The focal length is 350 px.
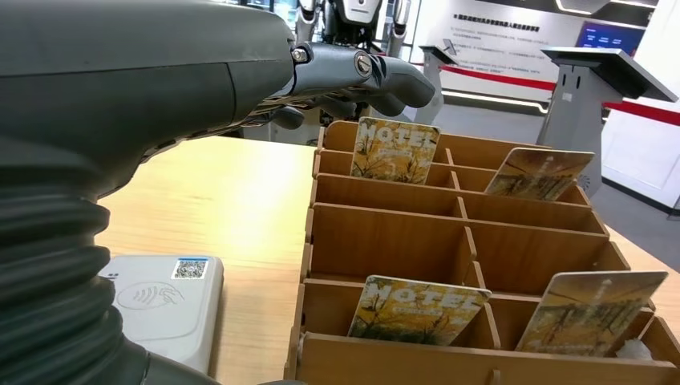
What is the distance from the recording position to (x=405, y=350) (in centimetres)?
17.1

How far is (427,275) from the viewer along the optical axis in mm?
250

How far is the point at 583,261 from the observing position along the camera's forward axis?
0.25 meters

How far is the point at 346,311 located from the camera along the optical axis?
196 mm

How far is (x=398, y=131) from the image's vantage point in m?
0.24
